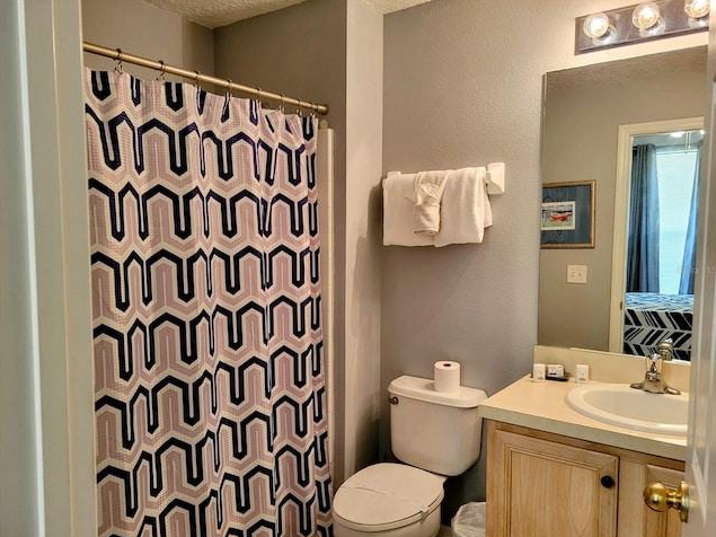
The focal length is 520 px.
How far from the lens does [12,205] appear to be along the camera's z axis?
1.41 ft

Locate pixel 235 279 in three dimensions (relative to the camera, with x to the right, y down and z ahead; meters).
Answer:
(-0.46, 0.04, 1.93)

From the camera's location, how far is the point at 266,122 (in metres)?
2.05

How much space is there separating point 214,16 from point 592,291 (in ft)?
6.96

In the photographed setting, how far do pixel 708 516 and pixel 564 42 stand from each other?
1.82 metres

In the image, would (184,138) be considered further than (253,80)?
No

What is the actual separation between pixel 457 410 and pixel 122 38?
213cm

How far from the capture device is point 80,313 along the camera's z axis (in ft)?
1.63

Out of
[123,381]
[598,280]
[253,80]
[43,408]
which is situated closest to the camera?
[43,408]

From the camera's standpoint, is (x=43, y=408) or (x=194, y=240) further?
(x=194, y=240)

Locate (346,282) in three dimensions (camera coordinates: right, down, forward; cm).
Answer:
(-5, 6, 233)

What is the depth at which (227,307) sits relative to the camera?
1.92 metres

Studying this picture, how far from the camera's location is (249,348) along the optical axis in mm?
1992

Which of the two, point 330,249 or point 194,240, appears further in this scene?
point 330,249

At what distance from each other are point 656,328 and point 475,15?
4.78 ft

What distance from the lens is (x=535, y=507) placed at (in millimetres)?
1662

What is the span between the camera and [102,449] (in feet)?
5.22

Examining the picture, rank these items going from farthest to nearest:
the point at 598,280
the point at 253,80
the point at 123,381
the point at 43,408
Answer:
the point at 253,80
the point at 598,280
the point at 123,381
the point at 43,408

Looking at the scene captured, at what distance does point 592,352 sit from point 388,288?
0.95 meters

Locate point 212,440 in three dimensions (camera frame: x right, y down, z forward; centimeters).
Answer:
(-52, 61, 186)

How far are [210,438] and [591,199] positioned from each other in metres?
1.67

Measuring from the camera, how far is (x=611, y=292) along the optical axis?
1.97 m

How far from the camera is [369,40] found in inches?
94.0
